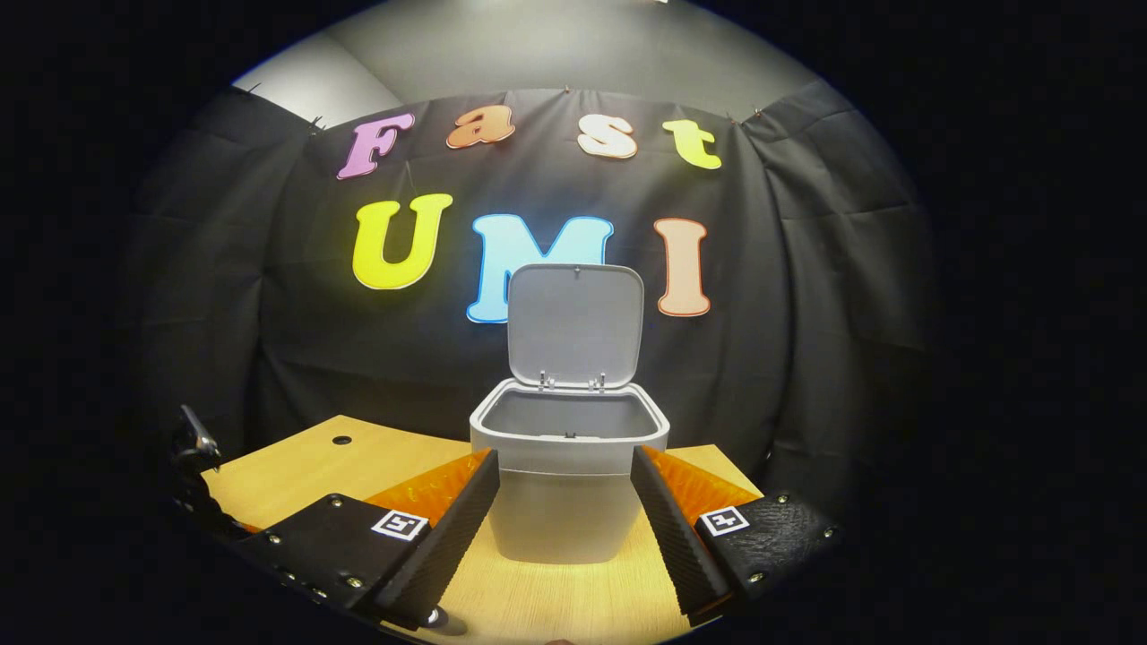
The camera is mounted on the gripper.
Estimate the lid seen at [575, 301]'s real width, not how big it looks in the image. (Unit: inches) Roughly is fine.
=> Probably around 8 in.
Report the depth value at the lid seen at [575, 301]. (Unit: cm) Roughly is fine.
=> The camera is 43 cm from the lid seen at [575, 301].
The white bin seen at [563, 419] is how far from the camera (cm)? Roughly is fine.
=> Close to 44 cm.
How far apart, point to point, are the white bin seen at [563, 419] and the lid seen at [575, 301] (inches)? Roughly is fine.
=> Just about 8 in.
